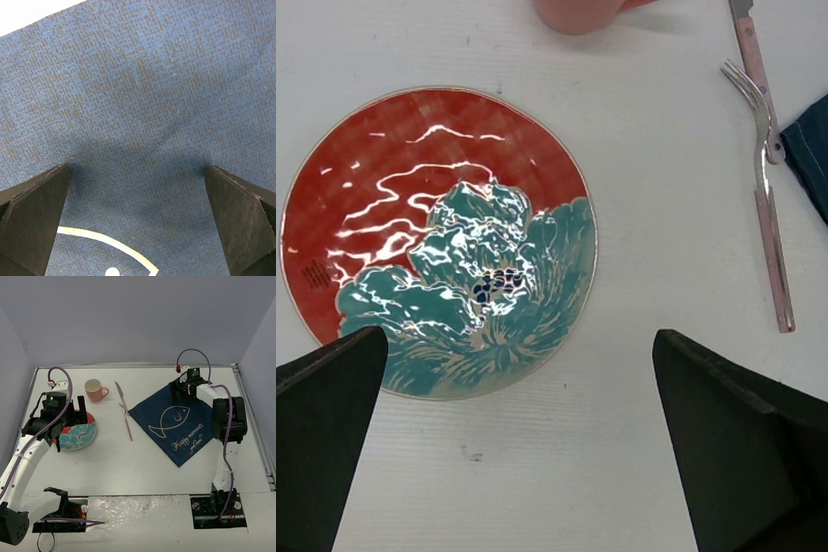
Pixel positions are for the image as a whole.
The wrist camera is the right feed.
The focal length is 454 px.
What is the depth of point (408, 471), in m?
0.333
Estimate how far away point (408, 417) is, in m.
0.333
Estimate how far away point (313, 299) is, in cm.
30.5
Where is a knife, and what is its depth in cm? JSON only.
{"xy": [742, 18], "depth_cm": 34.8}
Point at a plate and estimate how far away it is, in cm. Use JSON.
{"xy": [439, 231], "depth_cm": 32.4}
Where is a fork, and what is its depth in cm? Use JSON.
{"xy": [769, 220], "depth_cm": 35.3}
